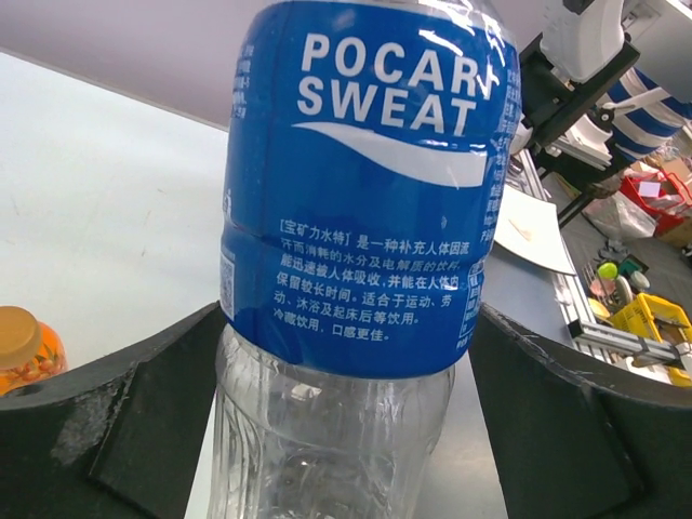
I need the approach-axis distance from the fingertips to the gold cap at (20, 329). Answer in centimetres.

7.2 centimetres

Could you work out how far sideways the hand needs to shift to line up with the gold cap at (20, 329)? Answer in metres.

Left by 0.232 metres

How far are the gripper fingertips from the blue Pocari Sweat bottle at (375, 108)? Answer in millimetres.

90 millimetres

